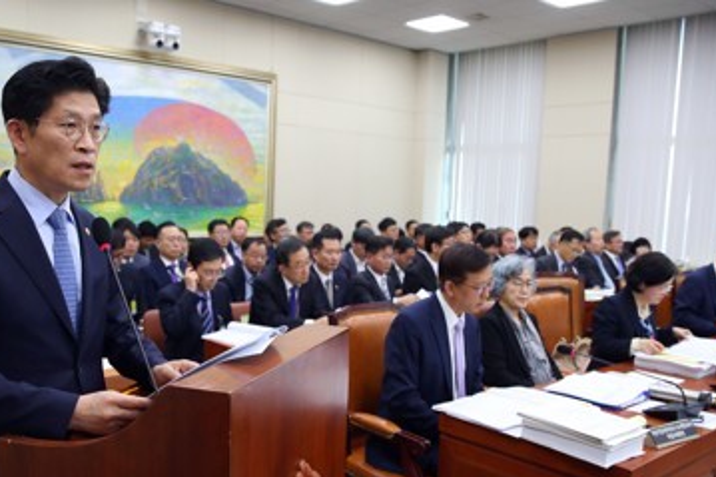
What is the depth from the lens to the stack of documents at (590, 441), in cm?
195.0
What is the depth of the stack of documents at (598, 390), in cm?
248.6
